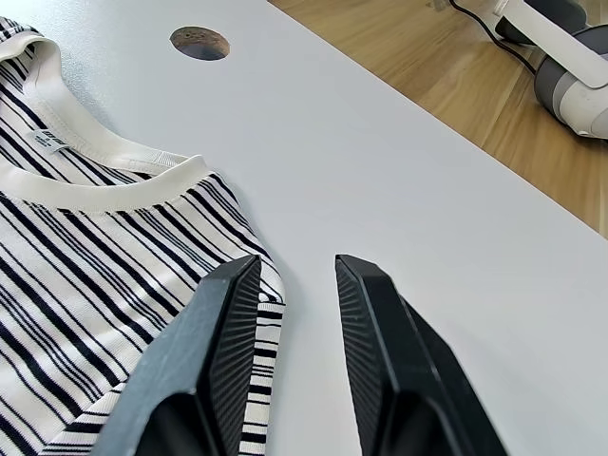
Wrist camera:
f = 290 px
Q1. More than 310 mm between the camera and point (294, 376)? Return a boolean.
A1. False

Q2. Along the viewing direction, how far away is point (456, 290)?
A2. Roughly 197 mm

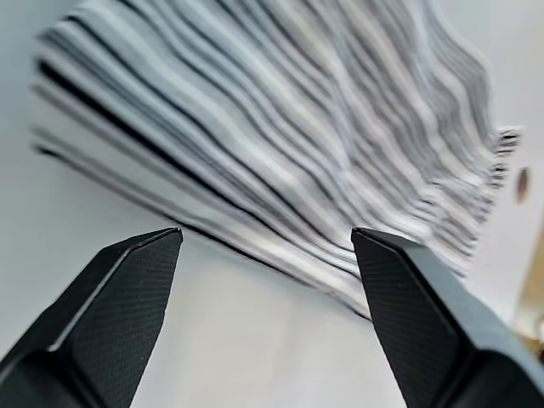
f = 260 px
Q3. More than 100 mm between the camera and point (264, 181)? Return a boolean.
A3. True

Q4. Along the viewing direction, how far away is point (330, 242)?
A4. Roughly 165 mm

